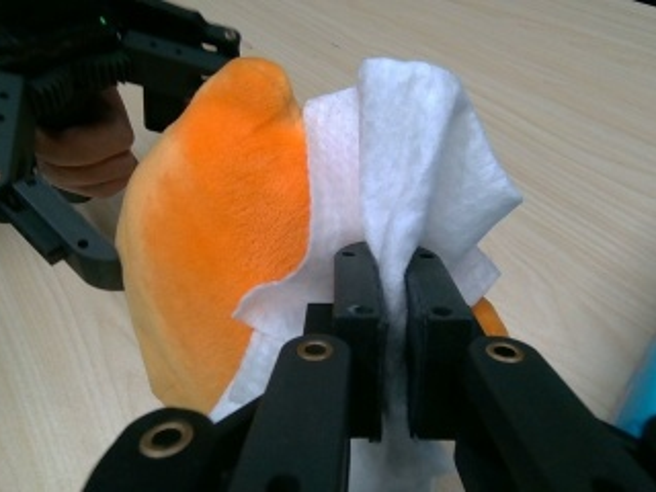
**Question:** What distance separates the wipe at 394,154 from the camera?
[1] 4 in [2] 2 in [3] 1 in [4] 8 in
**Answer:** [1]

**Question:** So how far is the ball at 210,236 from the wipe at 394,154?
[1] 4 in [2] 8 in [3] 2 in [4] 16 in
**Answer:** [3]

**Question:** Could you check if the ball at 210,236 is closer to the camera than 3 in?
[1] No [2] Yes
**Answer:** [1]

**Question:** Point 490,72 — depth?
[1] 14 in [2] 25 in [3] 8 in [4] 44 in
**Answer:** [1]

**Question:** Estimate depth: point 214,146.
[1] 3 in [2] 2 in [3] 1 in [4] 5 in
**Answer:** [4]

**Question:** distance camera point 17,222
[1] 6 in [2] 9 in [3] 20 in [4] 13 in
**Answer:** [1]

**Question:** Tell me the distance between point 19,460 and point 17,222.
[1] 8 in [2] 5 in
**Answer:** [2]

